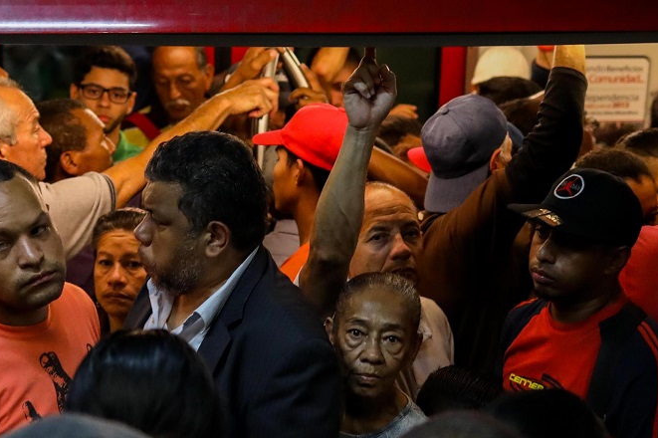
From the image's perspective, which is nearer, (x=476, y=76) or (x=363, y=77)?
(x=363, y=77)

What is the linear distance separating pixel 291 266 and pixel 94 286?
79 centimetres

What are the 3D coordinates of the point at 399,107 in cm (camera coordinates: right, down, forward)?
(33, -52, 643)

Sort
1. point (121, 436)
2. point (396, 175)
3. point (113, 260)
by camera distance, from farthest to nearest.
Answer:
1. point (396, 175)
2. point (113, 260)
3. point (121, 436)

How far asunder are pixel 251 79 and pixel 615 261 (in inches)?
95.8

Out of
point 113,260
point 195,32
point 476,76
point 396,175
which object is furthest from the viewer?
point 476,76

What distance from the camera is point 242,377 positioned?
2828mm

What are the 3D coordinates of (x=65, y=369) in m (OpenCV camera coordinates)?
(-0.59, 0.34, 3.08)

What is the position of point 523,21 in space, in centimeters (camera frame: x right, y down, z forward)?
(44, -45, 313)

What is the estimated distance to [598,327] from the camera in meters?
3.39

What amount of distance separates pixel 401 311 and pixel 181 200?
2.05ft

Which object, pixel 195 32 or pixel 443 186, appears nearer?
pixel 195 32

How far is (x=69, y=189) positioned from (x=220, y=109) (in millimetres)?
859

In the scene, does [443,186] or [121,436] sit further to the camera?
[443,186]

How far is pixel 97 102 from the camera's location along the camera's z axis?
19.5 ft

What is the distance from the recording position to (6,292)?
3002 millimetres

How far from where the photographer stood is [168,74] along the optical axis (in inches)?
251

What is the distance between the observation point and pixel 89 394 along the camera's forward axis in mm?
2035

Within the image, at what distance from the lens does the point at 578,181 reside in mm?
3483

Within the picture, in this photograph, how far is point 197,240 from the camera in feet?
10.0

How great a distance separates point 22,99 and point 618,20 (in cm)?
197

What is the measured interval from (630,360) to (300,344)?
2.92ft

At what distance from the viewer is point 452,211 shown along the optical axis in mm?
4365
